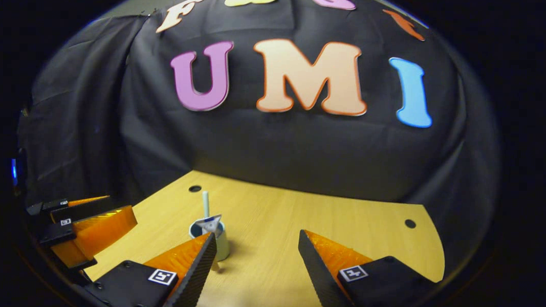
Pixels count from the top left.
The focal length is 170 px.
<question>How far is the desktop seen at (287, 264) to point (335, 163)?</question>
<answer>41.0 centimetres</answer>
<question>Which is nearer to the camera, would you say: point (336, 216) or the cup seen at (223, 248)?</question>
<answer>the cup seen at (223, 248)</answer>
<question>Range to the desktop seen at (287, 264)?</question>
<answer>31.3 centimetres</answer>
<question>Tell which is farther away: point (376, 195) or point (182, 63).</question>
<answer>point (376, 195)</answer>
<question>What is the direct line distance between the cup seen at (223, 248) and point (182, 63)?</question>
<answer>69.0 centimetres</answer>
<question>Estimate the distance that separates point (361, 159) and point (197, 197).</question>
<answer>63.7 centimetres</answer>
